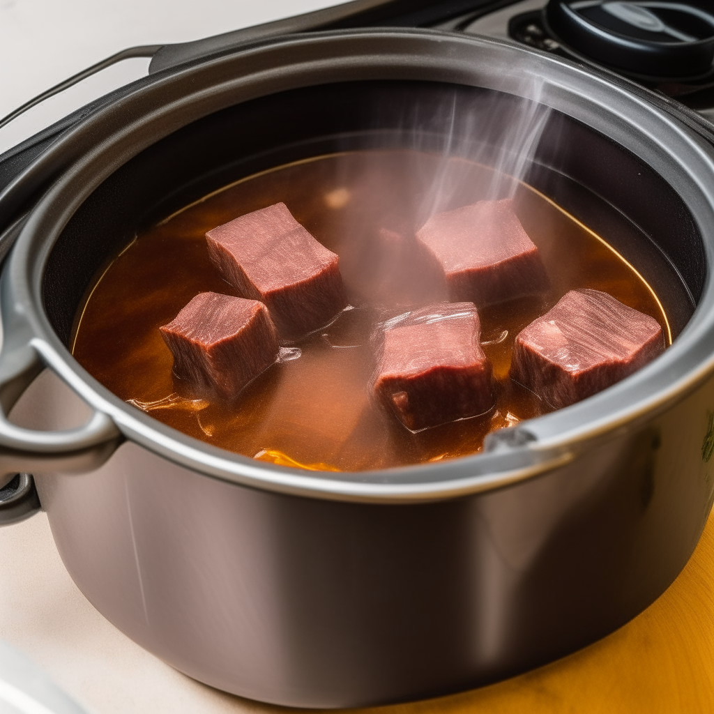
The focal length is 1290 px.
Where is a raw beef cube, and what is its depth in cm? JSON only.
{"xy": [583, 347], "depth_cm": 45.4}
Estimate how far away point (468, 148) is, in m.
0.55
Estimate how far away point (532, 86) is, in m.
0.51
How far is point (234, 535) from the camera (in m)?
0.38
